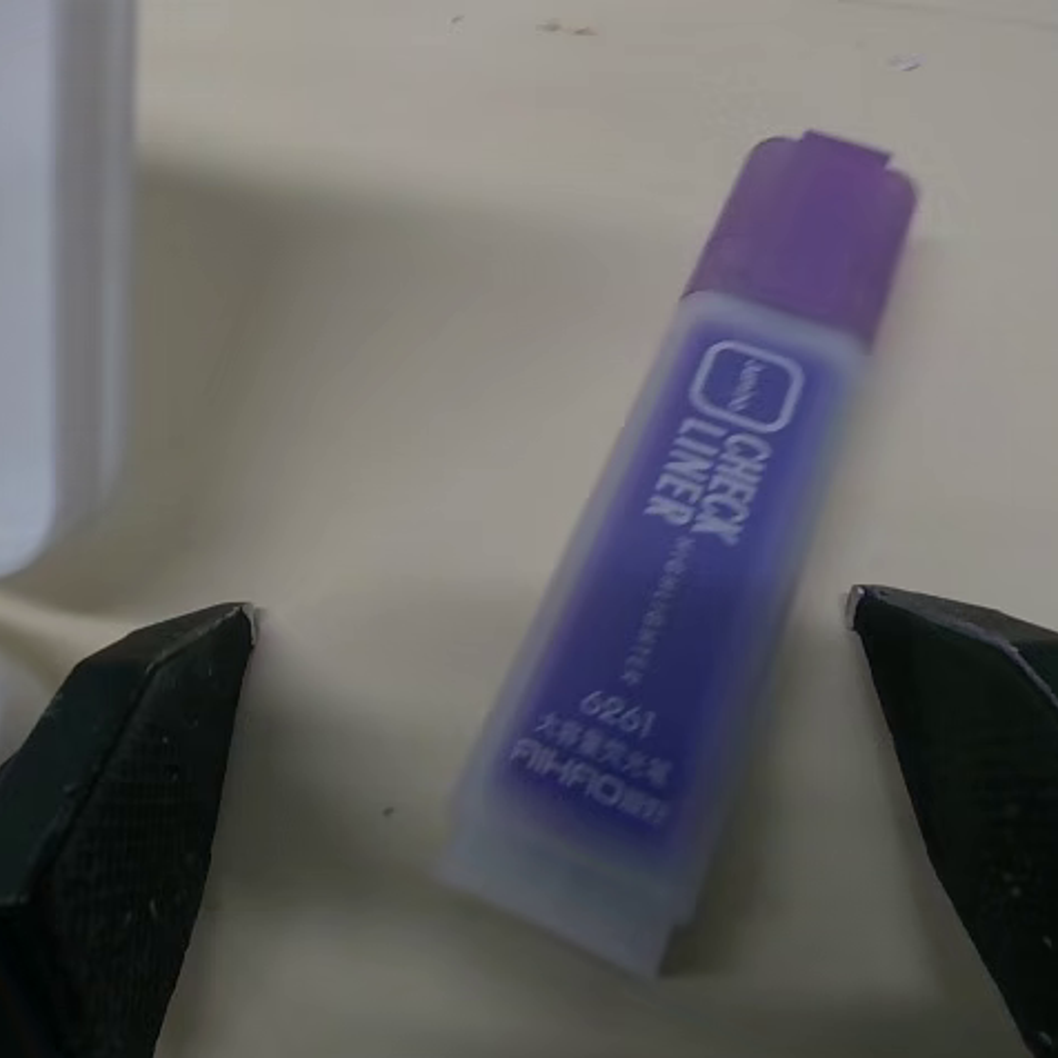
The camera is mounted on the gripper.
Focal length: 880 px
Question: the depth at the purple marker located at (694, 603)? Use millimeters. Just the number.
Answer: 87

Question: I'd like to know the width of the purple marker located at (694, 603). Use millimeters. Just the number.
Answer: 24

